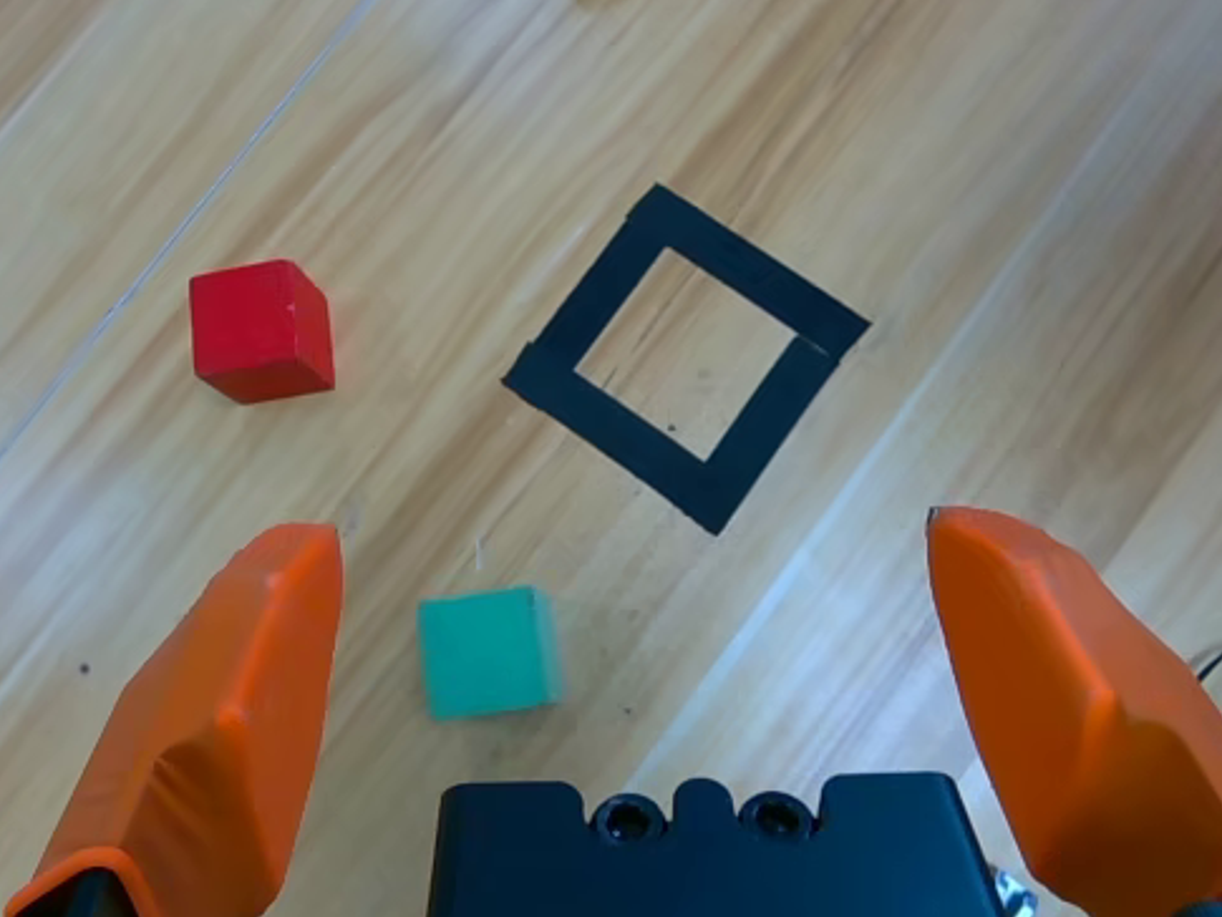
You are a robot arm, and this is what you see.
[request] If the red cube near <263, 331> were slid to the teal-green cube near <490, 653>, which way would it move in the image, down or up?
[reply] down
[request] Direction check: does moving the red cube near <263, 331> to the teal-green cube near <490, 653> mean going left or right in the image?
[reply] right
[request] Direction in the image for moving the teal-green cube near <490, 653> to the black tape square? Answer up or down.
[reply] up
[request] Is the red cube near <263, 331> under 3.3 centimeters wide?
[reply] no
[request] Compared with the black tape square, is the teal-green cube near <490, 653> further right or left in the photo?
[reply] left
